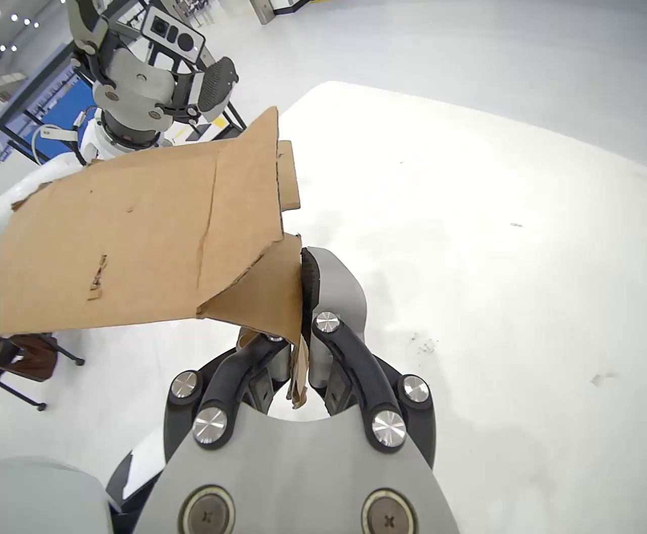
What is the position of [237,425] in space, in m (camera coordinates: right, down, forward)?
(-0.018, 0.040, 0.063)

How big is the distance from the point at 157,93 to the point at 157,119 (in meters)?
0.026

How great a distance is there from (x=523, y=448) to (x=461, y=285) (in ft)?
0.471

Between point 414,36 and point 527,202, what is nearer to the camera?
point 527,202

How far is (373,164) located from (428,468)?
402 mm

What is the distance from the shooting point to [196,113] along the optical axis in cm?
23.5

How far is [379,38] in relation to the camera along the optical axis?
6.336 ft

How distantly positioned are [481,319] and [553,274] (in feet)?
0.273

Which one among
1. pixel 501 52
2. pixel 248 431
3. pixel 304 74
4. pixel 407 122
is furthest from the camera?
pixel 304 74

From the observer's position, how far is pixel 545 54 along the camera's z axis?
1119 mm

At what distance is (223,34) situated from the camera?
11.919 feet

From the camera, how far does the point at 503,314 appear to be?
225mm

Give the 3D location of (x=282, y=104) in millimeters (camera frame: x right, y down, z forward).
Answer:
(-229, -1455, 2123)

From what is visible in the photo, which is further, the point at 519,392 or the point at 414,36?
the point at 414,36

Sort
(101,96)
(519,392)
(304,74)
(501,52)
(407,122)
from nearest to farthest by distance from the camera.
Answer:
1. (519,392)
2. (101,96)
3. (407,122)
4. (501,52)
5. (304,74)

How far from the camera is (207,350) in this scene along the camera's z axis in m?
0.367

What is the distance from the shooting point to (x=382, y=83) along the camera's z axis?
162.1 cm

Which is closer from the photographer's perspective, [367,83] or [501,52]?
[501,52]

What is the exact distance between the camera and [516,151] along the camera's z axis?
28.7 centimetres

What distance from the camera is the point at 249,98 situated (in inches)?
98.54

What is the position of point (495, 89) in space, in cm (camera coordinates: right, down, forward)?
(99.8, -94.7, 117.4)

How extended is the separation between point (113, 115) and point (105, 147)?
0.184ft

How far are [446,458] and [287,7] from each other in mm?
4961
